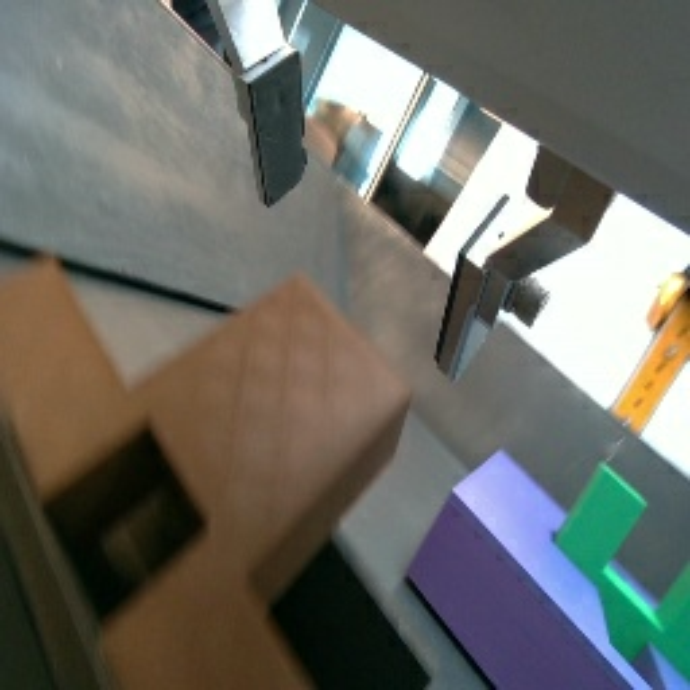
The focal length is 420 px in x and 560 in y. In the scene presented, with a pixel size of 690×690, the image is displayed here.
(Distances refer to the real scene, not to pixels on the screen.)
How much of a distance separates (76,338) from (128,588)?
0.208 feet

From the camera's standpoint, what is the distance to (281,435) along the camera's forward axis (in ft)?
0.419

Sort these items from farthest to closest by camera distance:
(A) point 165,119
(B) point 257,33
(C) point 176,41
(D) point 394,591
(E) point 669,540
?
1. (E) point 669,540
2. (C) point 176,41
3. (A) point 165,119
4. (D) point 394,591
5. (B) point 257,33

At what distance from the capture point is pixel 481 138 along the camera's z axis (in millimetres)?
2388

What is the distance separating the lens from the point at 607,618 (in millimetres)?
287

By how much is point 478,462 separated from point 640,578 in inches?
7.25

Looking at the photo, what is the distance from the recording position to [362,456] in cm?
13.0

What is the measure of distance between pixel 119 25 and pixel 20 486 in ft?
1.060

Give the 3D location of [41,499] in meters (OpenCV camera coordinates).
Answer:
(-0.077, 0.031, 0.109)

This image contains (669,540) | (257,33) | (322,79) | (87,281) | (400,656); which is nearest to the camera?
(400,656)

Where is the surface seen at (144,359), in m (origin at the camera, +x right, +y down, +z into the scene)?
(-0.117, 0.007, 0.253)

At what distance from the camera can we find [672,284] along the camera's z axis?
0.513 metres

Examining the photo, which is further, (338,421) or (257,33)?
(257,33)

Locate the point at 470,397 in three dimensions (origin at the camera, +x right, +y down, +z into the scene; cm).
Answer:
(17.1, 5.1, 54.0)

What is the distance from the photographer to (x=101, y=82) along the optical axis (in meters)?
0.301

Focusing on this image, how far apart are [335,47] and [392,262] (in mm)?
2556

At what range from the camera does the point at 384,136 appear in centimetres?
257.8

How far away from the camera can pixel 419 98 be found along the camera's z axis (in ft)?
8.270

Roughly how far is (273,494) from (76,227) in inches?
9.09

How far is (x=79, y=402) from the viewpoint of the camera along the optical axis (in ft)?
0.410

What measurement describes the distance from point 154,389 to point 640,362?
0.619 m

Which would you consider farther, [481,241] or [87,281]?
[87,281]

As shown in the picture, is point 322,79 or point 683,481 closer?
point 683,481
